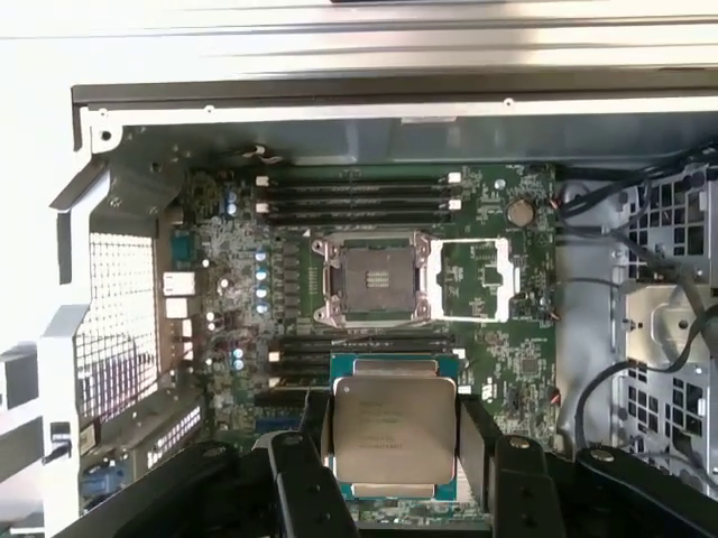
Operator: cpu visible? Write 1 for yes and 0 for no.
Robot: 1
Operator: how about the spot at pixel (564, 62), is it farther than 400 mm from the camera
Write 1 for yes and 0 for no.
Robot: 0
